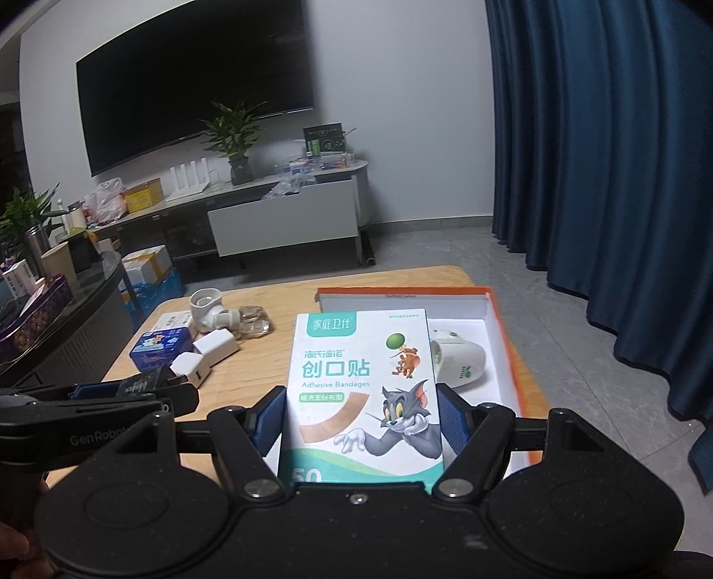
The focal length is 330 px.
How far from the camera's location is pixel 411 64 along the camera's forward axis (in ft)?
3.963

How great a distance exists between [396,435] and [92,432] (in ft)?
0.356

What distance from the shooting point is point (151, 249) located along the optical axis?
4.040ft

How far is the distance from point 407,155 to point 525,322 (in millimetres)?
983

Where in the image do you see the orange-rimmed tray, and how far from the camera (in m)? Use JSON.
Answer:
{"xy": [503, 329], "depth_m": 0.311}

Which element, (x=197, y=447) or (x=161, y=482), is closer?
(x=161, y=482)

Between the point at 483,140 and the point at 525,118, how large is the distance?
0.364m

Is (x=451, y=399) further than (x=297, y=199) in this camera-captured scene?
No

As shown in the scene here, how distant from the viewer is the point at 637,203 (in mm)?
637

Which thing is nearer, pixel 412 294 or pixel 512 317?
pixel 412 294

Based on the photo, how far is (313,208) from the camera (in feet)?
3.814

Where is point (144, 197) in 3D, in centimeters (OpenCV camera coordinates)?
(-104.4, -56.2, 127.8)

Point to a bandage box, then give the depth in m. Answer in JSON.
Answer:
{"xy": [363, 392], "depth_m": 0.124}

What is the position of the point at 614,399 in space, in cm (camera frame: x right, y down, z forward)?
(65.0, 21.9, 65.3)

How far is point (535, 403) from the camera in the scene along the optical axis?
0.269m

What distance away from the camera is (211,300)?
435mm

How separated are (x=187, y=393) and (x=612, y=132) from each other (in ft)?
3.721

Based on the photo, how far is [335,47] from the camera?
1.158 meters

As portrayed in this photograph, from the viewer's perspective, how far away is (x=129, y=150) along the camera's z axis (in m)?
1.244
